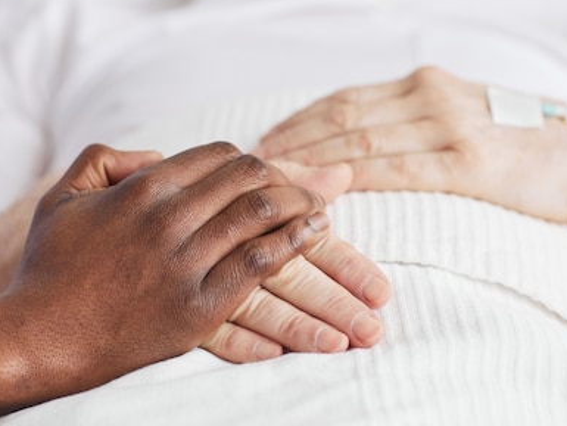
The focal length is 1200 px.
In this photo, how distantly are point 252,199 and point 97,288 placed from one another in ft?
0.38

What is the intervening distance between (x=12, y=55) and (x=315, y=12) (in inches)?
13.4

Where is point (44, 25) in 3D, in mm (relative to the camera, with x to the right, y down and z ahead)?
(-268, -210, 1345)

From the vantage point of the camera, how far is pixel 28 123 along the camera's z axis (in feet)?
4.34

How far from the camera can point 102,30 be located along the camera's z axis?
1.34 meters

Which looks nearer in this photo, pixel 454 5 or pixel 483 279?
pixel 483 279

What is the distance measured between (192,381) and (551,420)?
0.22 m

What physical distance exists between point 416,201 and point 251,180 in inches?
6.2

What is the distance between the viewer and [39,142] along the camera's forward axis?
4.32ft

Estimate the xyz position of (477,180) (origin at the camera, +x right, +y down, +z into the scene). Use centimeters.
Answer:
(15, -3, 93)

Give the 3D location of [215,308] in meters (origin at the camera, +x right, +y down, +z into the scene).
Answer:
(-0.04, 0.06, 0.76)

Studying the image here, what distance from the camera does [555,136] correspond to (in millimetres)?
988

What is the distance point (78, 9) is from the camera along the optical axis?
136 cm

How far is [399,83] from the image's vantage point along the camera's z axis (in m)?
1.03

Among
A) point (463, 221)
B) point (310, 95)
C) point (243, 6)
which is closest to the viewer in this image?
point (463, 221)

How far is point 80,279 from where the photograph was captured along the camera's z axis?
76 centimetres

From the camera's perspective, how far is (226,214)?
0.78m

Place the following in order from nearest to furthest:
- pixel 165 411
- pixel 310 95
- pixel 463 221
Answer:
pixel 165 411, pixel 463 221, pixel 310 95

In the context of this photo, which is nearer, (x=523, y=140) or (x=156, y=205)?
(x=156, y=205)

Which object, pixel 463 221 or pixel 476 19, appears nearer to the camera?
pixel 463 221

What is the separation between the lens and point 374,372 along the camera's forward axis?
2.38ft

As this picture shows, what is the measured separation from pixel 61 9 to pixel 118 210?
2.10 feet

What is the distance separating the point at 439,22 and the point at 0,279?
590 millimetres
